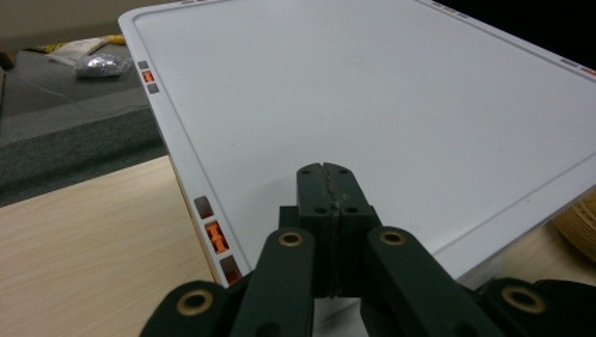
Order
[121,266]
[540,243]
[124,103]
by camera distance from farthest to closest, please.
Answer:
[124,103] > [540,243] > [121,266]

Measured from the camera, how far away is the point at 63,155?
1203mm

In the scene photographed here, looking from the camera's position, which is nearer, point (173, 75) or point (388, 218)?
point (388, 218)

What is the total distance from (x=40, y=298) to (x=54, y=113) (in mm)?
1491

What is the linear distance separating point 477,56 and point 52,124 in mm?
1648

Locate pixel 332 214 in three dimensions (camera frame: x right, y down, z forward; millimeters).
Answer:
(9, 11, 75)

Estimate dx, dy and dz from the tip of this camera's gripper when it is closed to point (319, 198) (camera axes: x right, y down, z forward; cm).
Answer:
(-0.4, 0.2, -3.0)

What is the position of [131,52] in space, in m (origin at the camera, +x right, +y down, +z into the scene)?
(-0.098, -0.068, 0.179)

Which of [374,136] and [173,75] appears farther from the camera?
[173,75]

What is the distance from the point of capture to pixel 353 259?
0.076 metres

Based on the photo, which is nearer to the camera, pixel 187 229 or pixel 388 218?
pixel 388 218

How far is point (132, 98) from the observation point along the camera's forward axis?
1.480 metres

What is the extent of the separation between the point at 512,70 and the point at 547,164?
8.2cm

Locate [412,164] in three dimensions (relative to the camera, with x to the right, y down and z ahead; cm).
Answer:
(4.9, -0.1, 12.8)

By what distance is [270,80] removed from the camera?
0.552 ft

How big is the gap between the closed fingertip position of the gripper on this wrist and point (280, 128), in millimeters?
42

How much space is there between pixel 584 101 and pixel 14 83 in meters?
2.121

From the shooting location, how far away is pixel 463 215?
4.35 inches

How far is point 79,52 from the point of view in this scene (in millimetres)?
1770

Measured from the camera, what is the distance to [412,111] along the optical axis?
15.3cm

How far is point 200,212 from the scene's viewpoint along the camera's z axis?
106mm

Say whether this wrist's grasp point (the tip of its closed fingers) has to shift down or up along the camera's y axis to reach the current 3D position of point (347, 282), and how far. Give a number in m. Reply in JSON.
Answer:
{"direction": "down", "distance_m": 0.022}

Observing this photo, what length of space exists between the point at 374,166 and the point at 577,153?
95mm

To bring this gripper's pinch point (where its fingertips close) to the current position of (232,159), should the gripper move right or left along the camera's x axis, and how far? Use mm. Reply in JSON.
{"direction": "left", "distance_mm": 37}

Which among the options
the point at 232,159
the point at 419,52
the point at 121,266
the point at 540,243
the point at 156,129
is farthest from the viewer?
the point at 156,129

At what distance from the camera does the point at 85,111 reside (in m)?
1.400

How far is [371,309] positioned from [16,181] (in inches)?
57.48
